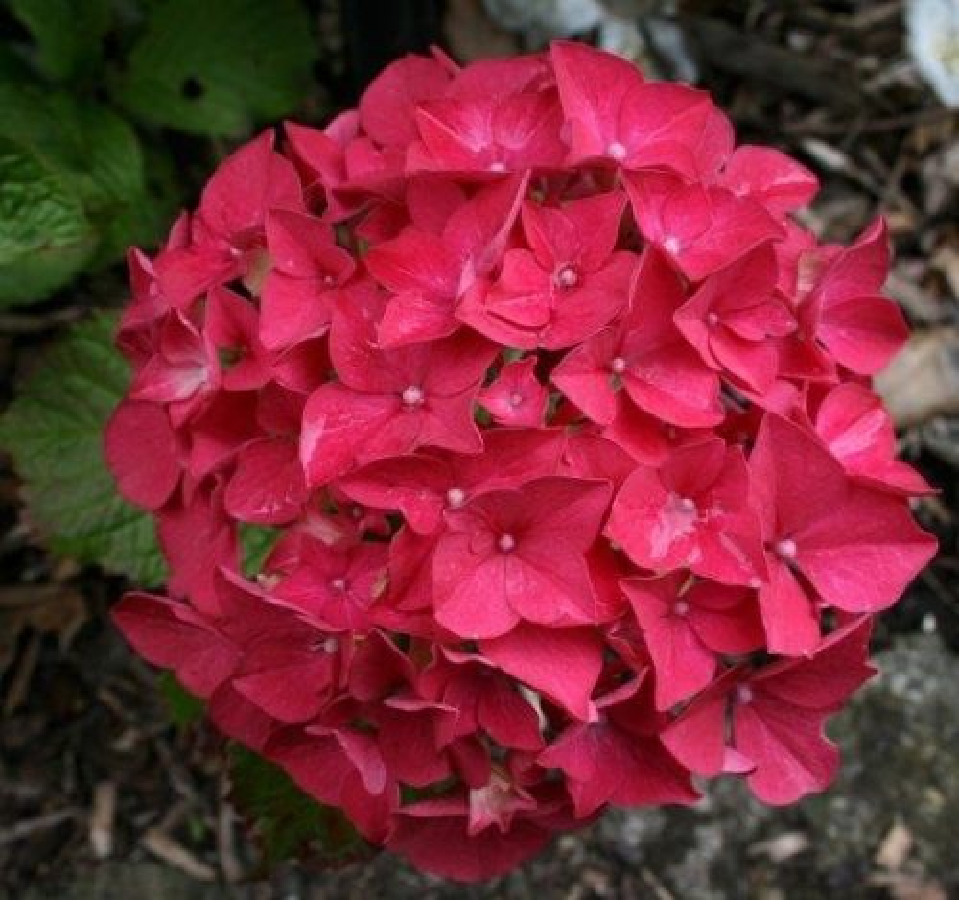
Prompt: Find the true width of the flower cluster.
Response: 15.2 cm

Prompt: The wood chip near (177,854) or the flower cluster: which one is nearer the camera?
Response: the flower cluster

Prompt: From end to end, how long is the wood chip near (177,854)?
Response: 2.0 cm

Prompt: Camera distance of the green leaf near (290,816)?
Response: 49.3 cm

